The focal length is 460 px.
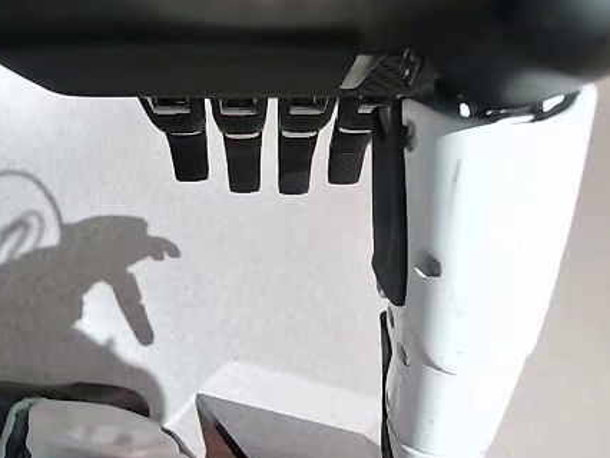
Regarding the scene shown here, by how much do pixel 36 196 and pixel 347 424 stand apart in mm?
527

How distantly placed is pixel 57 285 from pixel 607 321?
1.084 meters

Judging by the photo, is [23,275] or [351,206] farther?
[351,206]

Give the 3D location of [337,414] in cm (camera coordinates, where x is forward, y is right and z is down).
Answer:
(68.8, 4.5, 27.2)

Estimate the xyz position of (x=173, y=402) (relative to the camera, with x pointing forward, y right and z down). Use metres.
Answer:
(0.577, -0.165, 0.219)

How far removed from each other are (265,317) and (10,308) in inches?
12.54

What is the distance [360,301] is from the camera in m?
0.748

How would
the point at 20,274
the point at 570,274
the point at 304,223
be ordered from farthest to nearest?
the point at 570,274, the point at 304,223, the point at 20,274

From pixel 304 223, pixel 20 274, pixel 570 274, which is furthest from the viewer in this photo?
pixel 570 274

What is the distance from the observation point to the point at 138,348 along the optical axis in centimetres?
56.7

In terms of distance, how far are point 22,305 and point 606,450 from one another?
1.086m

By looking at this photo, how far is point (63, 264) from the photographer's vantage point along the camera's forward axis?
0.541 metres

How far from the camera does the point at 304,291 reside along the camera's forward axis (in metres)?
0.700

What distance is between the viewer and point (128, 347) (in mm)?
561

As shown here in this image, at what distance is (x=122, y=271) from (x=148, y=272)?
3.2cm

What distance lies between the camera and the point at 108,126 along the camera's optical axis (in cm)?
59.7

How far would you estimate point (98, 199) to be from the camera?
0.574m

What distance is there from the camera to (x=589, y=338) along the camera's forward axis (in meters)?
1.009

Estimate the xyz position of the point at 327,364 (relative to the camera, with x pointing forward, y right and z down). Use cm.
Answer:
(69.6, 3.1, 20.2)

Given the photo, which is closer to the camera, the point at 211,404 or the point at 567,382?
the point at 211,404

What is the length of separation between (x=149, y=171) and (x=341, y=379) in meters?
0.412

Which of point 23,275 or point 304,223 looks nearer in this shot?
point 23,275

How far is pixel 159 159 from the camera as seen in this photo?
62.4 centimetres
